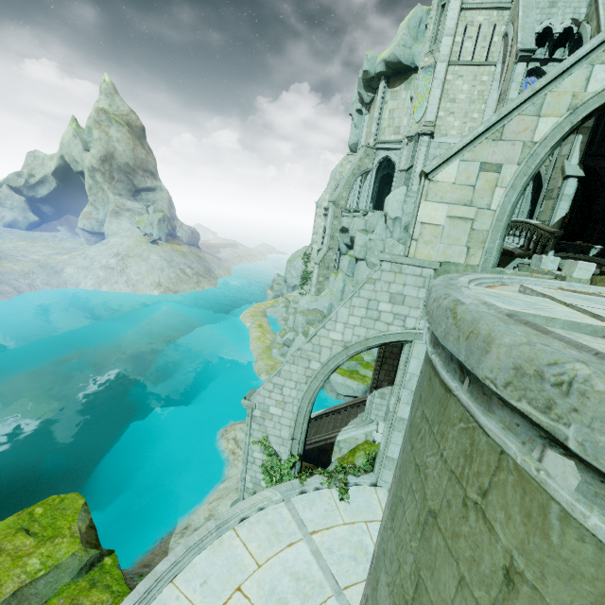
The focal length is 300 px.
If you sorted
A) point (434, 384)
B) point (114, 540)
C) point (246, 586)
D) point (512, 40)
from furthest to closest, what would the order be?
point (512, 40), point (114, 540), point (246, 586), point (434, 384)

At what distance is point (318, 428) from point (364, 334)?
950 cm

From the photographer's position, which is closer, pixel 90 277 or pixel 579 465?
pixel 579 465

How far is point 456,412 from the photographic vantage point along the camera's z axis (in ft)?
5.93

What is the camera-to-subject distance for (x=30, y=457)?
2216 centimetres

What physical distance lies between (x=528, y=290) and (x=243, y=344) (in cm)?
3160

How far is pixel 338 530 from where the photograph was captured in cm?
864

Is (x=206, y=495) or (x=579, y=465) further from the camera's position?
(x=206, y=495)

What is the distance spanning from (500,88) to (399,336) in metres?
20.7

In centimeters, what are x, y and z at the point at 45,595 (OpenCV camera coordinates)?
(-712, 812, 839)

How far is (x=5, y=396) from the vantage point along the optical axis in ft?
89.5

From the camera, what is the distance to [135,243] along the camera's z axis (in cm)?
4903

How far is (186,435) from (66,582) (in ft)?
33.0

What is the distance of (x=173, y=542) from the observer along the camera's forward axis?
12086 mm

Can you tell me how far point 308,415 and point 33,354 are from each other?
34.5 meters

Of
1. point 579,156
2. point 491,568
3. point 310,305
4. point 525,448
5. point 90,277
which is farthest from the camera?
point 90,277

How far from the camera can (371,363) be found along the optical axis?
80.7 feet

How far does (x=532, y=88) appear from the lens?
22.6 ft

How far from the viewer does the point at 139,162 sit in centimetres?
5722

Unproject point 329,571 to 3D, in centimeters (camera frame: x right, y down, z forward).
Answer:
(67, 673, 757)

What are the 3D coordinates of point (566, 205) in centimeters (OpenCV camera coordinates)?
(1582, -580, 1811)

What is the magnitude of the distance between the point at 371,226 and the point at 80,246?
2237 inches

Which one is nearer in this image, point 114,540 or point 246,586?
point 246,586
